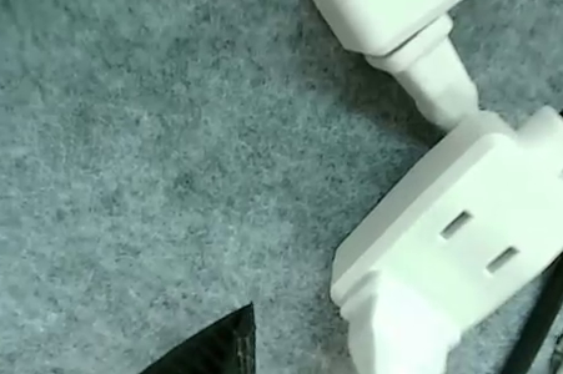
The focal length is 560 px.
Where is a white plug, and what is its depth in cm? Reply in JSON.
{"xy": [489, 207], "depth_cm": 10.5}
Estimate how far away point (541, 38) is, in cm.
12.8
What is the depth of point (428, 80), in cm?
10.8
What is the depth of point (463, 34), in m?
0.127
